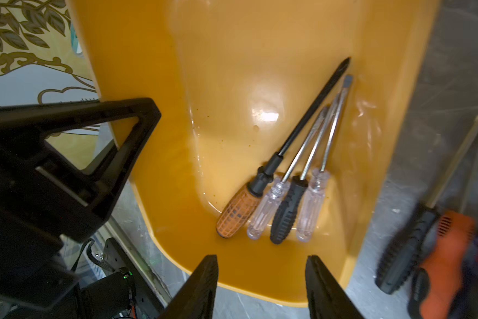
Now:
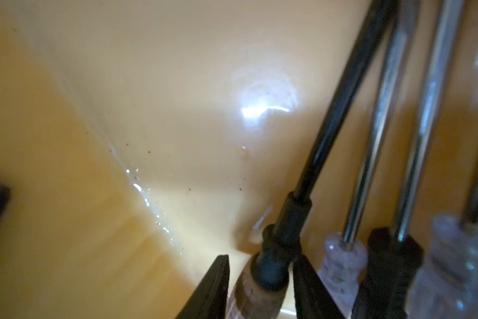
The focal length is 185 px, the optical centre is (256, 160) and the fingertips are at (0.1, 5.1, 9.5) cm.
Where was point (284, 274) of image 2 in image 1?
[260, 190]
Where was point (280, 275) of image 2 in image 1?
[261, 189]
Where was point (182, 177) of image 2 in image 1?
[220, 133]
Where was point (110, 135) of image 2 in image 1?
[191, 102]
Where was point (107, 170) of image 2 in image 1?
[183, 119]
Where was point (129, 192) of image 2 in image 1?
[189, 133]
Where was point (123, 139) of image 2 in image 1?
[196, 106]
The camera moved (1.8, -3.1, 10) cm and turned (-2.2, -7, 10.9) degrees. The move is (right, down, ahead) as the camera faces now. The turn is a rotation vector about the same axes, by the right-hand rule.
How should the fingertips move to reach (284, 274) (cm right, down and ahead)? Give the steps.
In image 1: (260, 190)
Lens distortion: small
With the camera's turn undone = (260, 190) rotated by (2.2, 7, -10.9) degrees = (288, 180)
Parallax in y = 180 - 274 = -94 px
Pixels from centre = 180 - 160 = 20 px
Depth = (focal length · move down - pixels from centre · move ahead) / parallax = (185 · (-3.1) - 20 · 10) / (-94) = (-573.5 - 200) / (-94) = -773.5 / (-94) = 8.2 cm
Right of the camera ≈ 1.2 cm
Down from the camera ≈ 4.7 cm
Offset = (right, down, depth) - fingertips = (1.2, 4.7, 8.2) - (0.1, 5.1, 9.5) = (1.1, -0.4, -1.3) cm
Between the fingers? yes
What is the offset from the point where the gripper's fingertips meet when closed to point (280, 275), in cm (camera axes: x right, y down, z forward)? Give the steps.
In image 1: (261, 189)
Lens distortion: small
With the camera's turn undone = (261, 189) rotated by (2.2, 7, -10.9) degrees = (288, 178)
Parallax in y = 178 - 275 = -97 px
Pixels from centre = 178 - 160 = 18 px
Depth = (focal length · move down - pixels from centre · move ahead) / parallax = (185 · (-3.1) - 18 · 10) / (-97) = (-573.5 - 180) / (-97) = -753.5 / (-97) = 7.8 cm
Right of the camera ≈ 1.0 cm
Down from the camera ≈ 4.5 cm
Offset = (right, down, depth) - fingertips = (1.0, 4.5, 7.8) - (0.1, 5.1, 9.5) = (0.9, -0.6, -1.7) cm
Between the fingers? maybe
